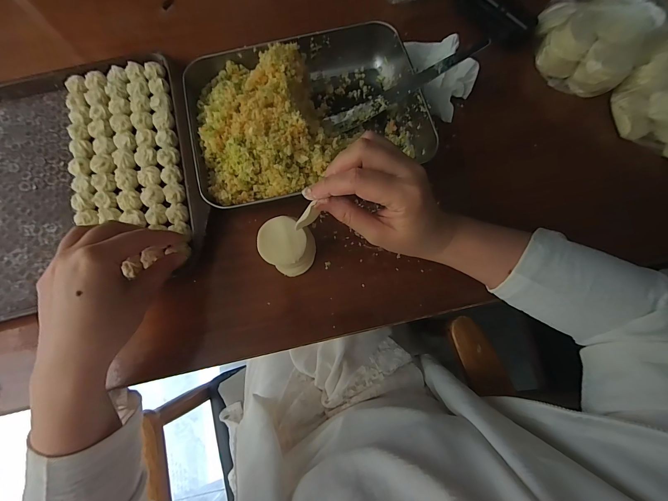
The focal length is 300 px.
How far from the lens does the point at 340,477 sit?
11.53 inches

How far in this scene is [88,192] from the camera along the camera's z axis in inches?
13.31

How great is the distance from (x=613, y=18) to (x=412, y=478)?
1.735ft

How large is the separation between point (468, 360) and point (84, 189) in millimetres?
548

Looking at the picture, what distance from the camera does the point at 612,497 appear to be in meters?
0.202

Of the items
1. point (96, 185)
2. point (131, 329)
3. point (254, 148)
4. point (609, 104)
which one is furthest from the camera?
point (609, 104)

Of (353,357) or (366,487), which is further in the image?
(353,357)

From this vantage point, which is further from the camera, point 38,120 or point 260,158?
point 38,120

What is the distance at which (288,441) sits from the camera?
0.456 meters

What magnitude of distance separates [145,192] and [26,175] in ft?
0.524

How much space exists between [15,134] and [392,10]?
1.711ft

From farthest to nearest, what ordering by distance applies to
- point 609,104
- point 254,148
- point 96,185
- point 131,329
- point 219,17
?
point 219,17, point 609,104, point 96,185, point 254,148, point 131,329

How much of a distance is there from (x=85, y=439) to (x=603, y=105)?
64.4 cm

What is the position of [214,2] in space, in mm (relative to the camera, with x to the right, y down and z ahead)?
(-174, -360, 440)

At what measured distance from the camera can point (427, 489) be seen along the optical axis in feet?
0.804

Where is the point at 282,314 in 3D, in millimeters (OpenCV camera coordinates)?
(-54, 67, 318)

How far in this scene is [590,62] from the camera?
1.155ft

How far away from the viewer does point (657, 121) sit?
1.181 feet

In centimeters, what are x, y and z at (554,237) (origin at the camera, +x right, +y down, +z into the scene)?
(21.0, -1.2, 28.8)

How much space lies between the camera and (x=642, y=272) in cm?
27.7

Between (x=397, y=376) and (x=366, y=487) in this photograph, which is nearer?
(x=366, y=487)

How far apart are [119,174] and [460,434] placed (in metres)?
0.452

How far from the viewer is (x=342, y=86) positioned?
38.9 cm
